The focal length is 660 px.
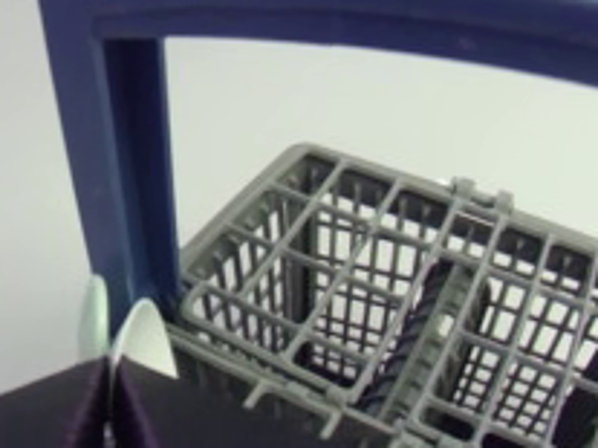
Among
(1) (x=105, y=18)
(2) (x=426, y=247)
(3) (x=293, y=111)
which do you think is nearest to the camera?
(1) (x=105, y=18)

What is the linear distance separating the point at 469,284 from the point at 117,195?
0.299 ft

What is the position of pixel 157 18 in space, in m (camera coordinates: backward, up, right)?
(-0.079, 0.026, -0.017)

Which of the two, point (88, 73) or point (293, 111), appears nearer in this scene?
point (88, 73)

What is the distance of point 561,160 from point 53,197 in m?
0.302

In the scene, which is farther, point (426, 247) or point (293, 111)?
point (293, 111)

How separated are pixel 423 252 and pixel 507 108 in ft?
0.912

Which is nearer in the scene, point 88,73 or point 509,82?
point 88,73

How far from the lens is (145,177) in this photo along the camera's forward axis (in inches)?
4.59

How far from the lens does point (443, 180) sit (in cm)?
36.1

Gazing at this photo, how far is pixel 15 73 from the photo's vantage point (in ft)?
1.511

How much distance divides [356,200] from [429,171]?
0.195m

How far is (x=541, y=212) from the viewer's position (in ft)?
1.131

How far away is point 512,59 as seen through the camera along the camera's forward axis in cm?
6.0

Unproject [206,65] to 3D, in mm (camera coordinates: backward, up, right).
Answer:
(-454, 113, -63)

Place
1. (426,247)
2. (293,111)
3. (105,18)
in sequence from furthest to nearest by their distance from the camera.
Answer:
(293,111) > (426,247) > (105,18)

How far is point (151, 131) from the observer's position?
11.1 cm

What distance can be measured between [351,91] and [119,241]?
32.8 centimetres

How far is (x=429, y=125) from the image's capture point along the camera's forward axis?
39.9cm

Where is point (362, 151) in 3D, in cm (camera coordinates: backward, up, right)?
(-38.1, 4.1, 3.8)

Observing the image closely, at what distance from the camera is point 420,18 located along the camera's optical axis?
62mm

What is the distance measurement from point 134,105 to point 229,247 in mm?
70

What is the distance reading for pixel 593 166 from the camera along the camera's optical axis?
1.217 feet
